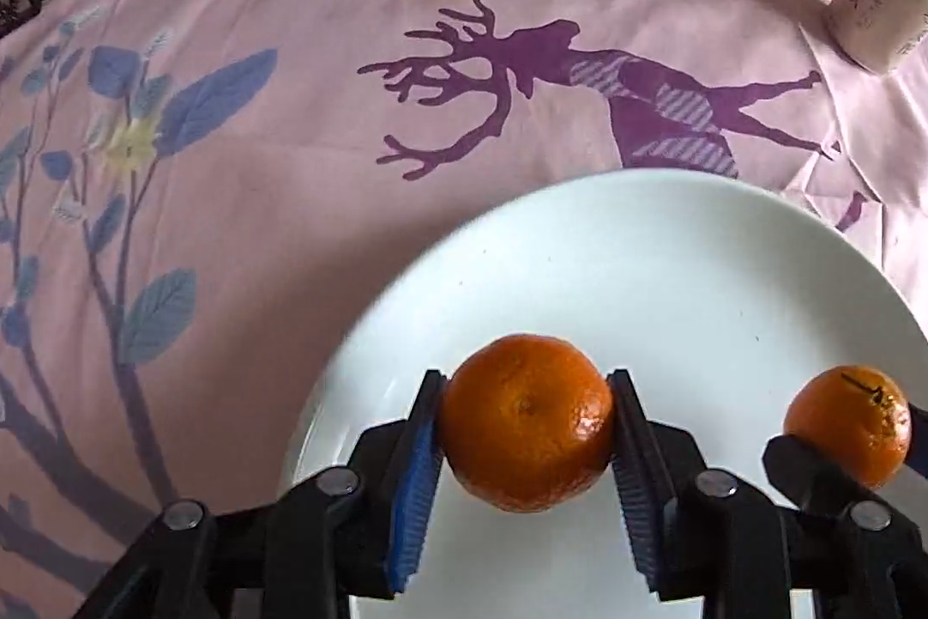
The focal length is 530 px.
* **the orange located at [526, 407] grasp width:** 36 millimetres.
